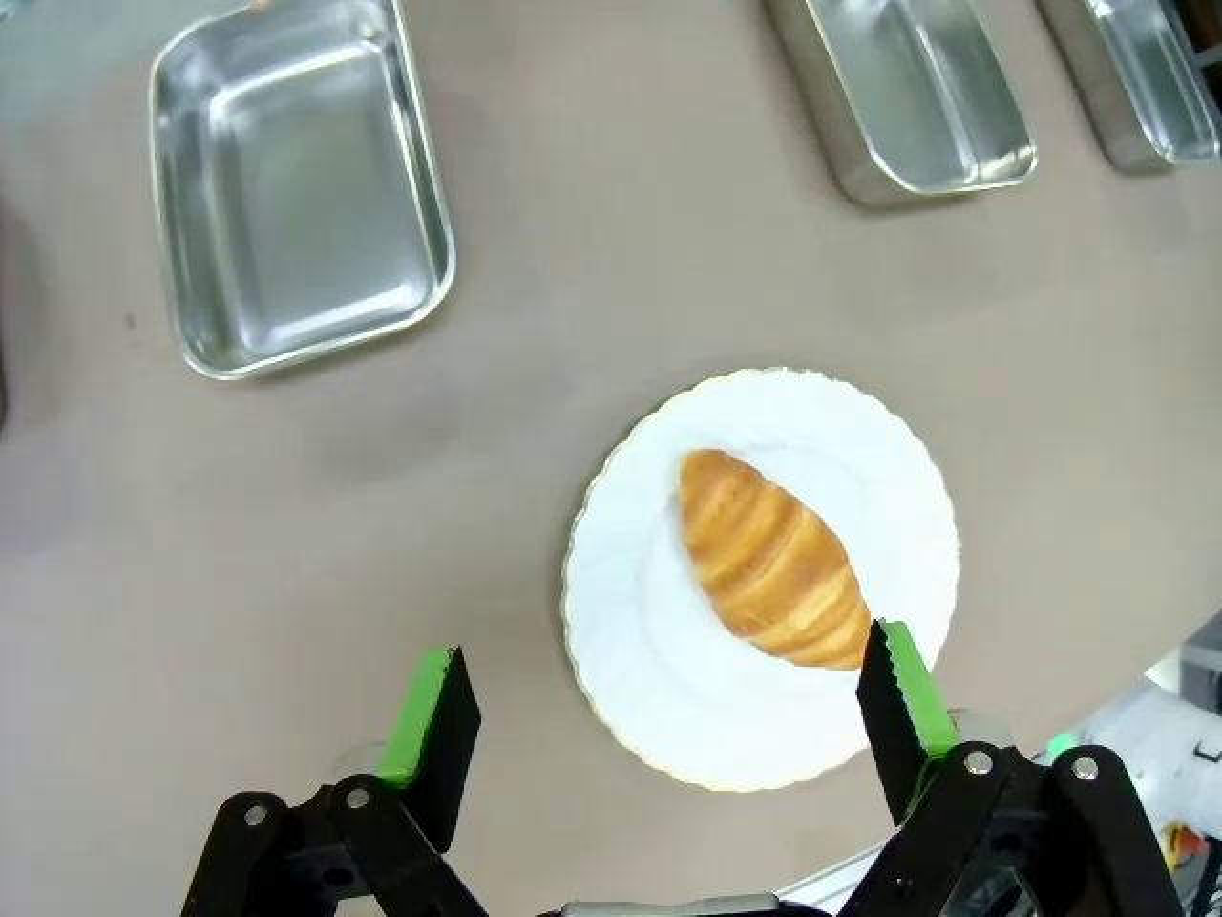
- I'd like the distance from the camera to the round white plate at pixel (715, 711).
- about 13.6 inches
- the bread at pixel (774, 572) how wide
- about 2.7 inches
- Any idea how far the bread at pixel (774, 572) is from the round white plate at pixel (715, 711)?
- about 3.5 inches
